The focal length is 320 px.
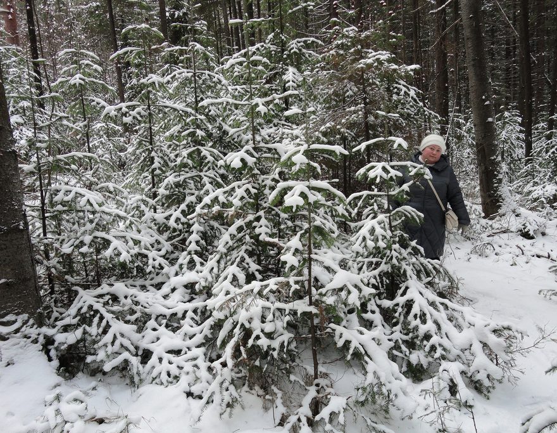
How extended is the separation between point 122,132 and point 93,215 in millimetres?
2420

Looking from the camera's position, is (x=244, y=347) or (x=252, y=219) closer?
(x=244, y=347)

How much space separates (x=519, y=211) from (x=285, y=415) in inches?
254

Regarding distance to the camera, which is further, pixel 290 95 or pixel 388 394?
pixel 290 95

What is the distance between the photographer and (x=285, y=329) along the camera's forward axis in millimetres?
3004

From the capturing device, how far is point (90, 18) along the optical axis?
49.9 ft

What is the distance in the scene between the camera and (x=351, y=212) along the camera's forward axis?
388cm

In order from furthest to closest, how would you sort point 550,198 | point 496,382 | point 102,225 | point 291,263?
1. point 550,198
2. point 102,225
3. point 496,382
4. point 291,263

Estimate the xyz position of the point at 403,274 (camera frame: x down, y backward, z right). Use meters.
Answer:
(0.68, -3.73, 1.47)

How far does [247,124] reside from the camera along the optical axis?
408cm

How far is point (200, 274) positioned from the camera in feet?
11.9

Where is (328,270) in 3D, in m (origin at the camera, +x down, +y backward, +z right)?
(0.51, -3.04, 0.48)

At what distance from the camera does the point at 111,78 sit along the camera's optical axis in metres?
24.8

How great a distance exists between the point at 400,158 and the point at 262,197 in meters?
2.52

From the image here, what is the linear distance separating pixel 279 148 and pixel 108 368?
290 centimetres

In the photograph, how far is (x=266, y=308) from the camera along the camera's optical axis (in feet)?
10.2

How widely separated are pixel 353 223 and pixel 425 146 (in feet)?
4.54

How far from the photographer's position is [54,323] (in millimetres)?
3428

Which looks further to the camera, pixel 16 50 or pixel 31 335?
pixel 16 50

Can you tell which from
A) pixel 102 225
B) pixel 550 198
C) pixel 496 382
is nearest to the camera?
pixel 496 382

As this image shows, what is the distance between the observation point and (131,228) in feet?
13.9

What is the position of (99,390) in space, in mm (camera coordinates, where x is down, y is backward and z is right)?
(1720, -3141, -1773)

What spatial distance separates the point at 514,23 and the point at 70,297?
25.4m
